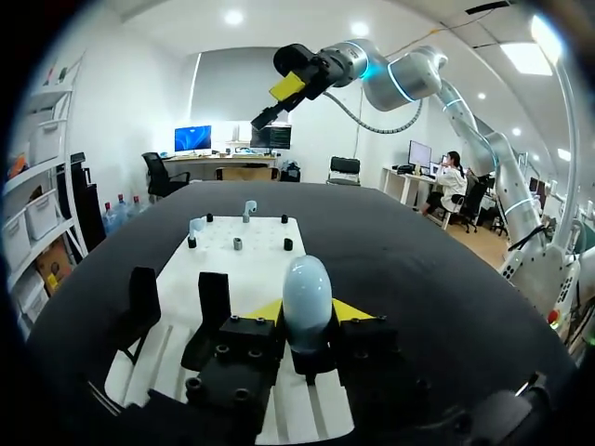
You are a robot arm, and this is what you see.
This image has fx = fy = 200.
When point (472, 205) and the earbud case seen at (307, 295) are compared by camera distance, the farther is point (472, 205).
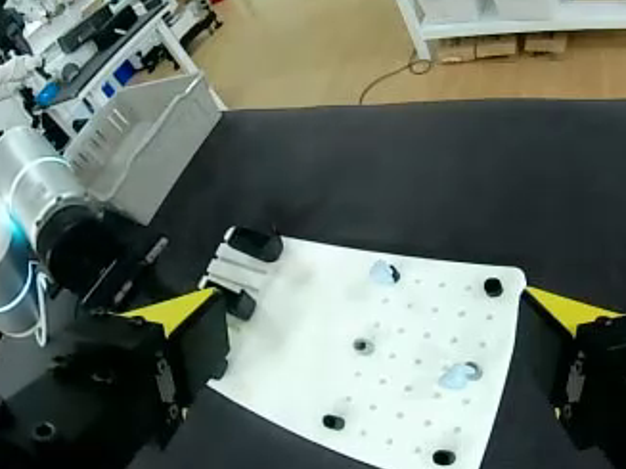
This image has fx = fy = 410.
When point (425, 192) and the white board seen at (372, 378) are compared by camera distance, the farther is point (425, 192).
